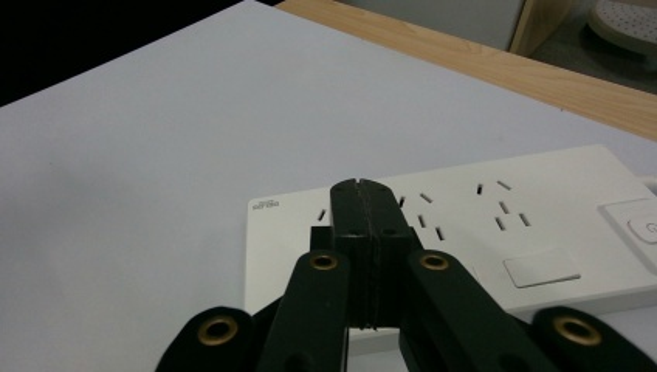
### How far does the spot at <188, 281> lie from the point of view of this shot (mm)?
191 millimeters

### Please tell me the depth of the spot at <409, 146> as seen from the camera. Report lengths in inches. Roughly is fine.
10 inches

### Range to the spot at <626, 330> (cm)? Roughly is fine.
15 centimeters

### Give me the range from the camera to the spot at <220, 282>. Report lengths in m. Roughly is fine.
0.19 meters

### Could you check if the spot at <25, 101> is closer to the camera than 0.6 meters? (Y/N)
Y

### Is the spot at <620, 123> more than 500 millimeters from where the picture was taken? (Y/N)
N

